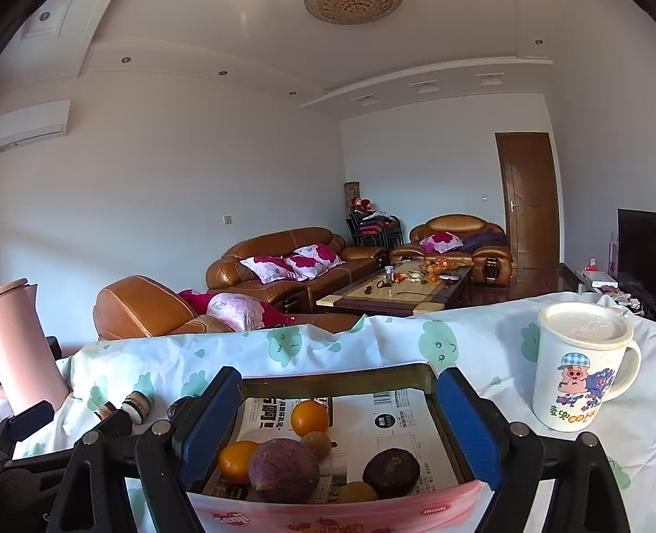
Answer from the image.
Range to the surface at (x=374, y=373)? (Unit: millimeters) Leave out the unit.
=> 251
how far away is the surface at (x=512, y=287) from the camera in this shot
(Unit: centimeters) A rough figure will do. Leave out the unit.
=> 286
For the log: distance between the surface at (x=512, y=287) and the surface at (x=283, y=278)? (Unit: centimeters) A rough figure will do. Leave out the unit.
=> 268
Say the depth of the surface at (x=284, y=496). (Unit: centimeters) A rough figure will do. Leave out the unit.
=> 13
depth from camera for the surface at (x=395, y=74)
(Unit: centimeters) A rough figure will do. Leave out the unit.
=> 306
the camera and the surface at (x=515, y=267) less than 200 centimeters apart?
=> Nope.
